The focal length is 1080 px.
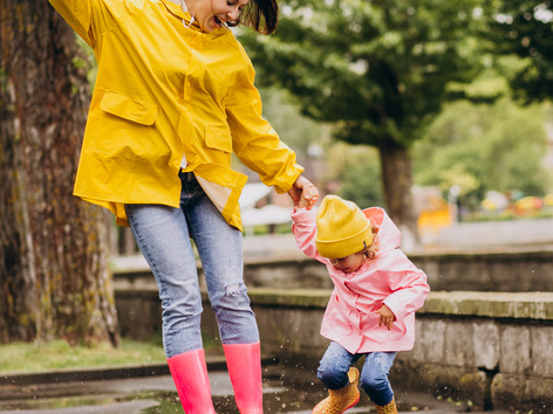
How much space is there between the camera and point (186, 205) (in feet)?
14.4

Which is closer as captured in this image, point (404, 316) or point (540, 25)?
point (404, 316)

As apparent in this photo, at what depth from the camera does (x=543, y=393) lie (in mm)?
6545

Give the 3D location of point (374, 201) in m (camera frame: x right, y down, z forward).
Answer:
(6.89, -0.37, 75.81)

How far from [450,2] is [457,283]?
15.2 m

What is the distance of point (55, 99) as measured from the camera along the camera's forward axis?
9939 mm

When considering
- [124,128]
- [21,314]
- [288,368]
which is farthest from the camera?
[21,314]

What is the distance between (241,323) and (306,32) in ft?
77.0

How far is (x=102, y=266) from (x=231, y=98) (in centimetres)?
598

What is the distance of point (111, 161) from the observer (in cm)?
412

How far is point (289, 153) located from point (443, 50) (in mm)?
23207

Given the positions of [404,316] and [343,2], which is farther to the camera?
[343,2]

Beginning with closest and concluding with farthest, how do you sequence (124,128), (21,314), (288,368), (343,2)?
(124,128) → (288,368) → (21,314) → (343,2)

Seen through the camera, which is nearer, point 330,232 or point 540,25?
point 330,232

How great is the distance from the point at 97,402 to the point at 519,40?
21.5 metres

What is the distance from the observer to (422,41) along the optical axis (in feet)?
89.5

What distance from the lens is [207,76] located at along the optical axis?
4.24 meters

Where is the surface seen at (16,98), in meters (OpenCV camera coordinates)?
(-2.39, -1.00, 10.03)

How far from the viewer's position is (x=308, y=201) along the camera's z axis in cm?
475

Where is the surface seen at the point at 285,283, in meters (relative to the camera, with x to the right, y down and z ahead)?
(0.13, 1.09, 15.30)

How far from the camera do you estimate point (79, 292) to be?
10130 millimetres

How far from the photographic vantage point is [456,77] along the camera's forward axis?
27.7m

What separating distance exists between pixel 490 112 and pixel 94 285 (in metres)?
71.5
